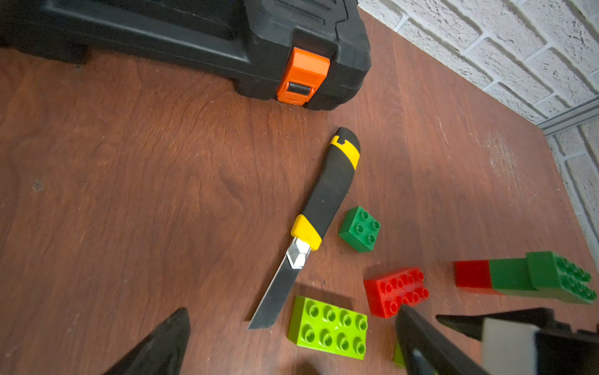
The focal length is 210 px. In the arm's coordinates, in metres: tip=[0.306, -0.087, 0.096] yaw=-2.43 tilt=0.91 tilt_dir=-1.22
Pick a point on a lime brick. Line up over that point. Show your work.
Lime brick: pixel (327, 328)
Where the gripper would land: (251, 297)
Error right in the picture ≈ 0.058 m
Error up in the picture ≈ -0.022 m
Picture right, in the arm's axes = (cos(yaw), sin(yaw)) = (cos(-2.43), sin(-2.43)) = (-0.757, -0.653)
Picture up, in the arm's axes = (-sin(yaw), cos(yaw)) = (0.653, -0.757)
Move = error right × picture right + error up × picture up = 0.058 × (-0.757, -0.653) + (-0.022) × (0.653, -0.757) = (-0.058, -0.021) m
Target = tip + move = (0.306, -0.087) + (-0.058, -0.021) = (0.248, -0.108) m
Distance to move = √((-0.058)² + (-0.021)²) = 0.062 m
Lined up to begin with (within 0.02 m)? 0.062 ≥ 0.02, so no
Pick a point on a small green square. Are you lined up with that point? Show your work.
Small green square: pixel (358, 231)
Where the gripper would land: (251, 297)
Error right in the picture ≈ 0.098 m
Error up in the picture ≈ 0.054 m
Picture right, in the arm's axes = (cos(yaw), sin(yaw)) = (cos(-2.43), sin(-2.43)) = (-0.757, -0.653)
Picture up, in the arm's axes = (-sin(yaw), cos(yaw)) = (0.653, -0.757)
Move = error right × picture right + error up × picture up = 0.098 × (-0.757, -0.653) + 0.054 × (0.653, -0.757) = (-0.039, -0.105) m
Target = tip + move = (0.306, -0.087) + (-0.039, -0.105) = (0.267, -0.192) m
Distance to move = √((-0.039)² + (-0.105)²) = 0.112 m
Lined up (within 0.02 m)? 0.112 ≥ 0.02, so no
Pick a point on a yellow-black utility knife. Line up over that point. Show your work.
Yellow-black utility knife: pixel (331, 188)
Where the gripper would land: (251, 297)
Error right in the picture ≈ 0.070 m
Error up in the picture ≈ 0.092 m
Picture right, in the arm's axes = (cos(yaw), sin(yaw)) = (cos(-2.43), sin(-2.43)) = (-0.757, -0.653)
Picture up, in the arm's axes = (-sin(yaw), cos(yaw)) = (0.653, -0.757)
Move = error right × picture right + error up × picture up = 0.070 × (-0.757, -0.653) + 0.092 × (0.653, -0.757) = (0.007, -0.115) m
Target = tip + move = (0.306, -0.087) + (0.007, -0.115) = (0.313, -0.202) m
Distance to move = √(0.007² + (-0.115)²) = 0.115 m
Lined up to begin with (within 0.02 m)? 0.115 ≥ 0.02, so no
